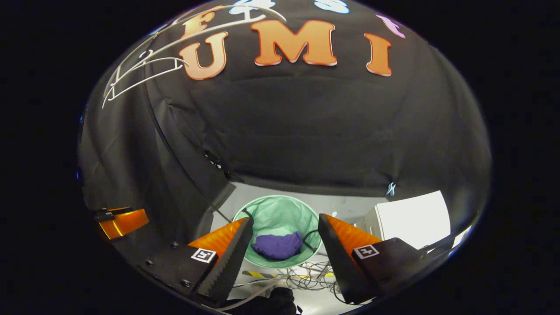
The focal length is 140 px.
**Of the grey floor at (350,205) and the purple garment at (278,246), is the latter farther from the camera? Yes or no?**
no

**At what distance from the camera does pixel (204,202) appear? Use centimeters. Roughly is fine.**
97cm

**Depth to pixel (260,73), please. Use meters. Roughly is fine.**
0.54m

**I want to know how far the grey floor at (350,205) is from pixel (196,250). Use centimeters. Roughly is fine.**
132cm

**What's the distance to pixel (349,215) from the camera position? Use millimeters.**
1049mm

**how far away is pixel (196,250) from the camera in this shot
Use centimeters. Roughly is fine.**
7cm

